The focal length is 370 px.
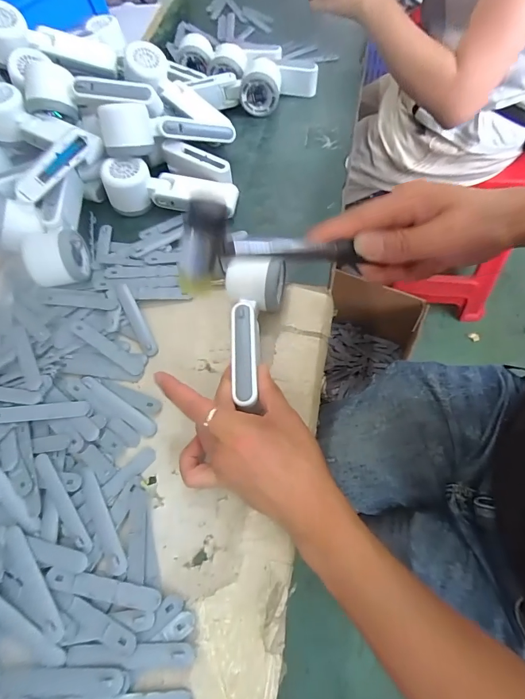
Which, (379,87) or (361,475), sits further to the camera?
(379,87)

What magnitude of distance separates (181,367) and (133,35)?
80.7 cm

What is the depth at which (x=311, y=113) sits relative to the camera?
0.564 m

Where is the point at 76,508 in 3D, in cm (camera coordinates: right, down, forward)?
(-16.3, 13.9, 32.7)

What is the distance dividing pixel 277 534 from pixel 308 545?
4.8 centimetres

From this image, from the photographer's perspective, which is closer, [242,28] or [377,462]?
[377,462]

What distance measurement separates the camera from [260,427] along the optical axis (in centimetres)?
28.8

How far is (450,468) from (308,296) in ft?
0.821

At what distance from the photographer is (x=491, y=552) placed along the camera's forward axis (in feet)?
1.181

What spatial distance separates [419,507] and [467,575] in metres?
0.076

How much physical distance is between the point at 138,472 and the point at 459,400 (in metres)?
0.367

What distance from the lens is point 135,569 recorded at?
300 mm

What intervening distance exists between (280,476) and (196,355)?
0.543ft

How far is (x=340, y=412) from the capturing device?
0.456 m

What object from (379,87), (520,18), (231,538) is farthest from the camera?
(379,87)

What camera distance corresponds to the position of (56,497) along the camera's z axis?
32.9 centimetres

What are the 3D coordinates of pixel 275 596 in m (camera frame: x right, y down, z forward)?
(0.010, 0.188, 0.284)

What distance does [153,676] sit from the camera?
0.889 feet

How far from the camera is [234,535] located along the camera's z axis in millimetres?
313

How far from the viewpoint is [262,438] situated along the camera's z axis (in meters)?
0.283

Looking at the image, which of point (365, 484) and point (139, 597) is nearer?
point (139, 597)

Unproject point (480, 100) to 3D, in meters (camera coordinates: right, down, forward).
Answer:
(0.310, -0.354, 0.530)

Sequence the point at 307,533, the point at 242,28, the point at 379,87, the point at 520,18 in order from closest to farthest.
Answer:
the point at 307,533, the point at 520,18, the point at 242,28, the point at 379,87
